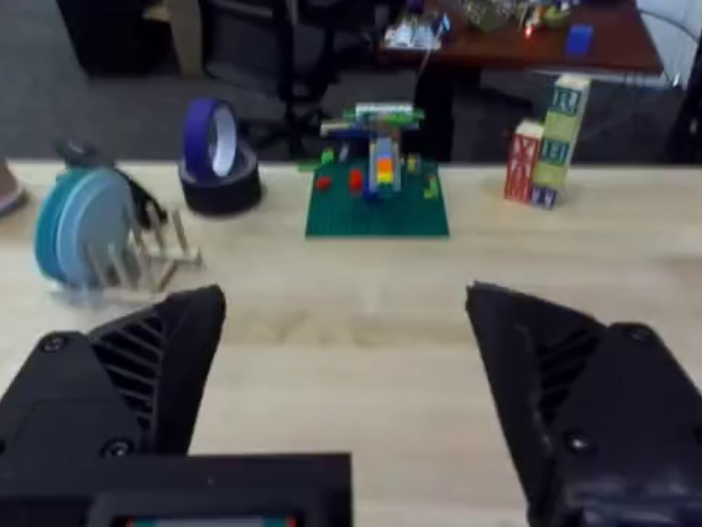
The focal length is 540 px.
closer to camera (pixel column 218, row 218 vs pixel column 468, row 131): pixel column 218, row 218
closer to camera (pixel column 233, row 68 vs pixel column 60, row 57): pixel column 233, row 68
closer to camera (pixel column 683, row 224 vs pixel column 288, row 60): pixel column 683, row 224
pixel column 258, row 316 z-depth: 0.51 meters
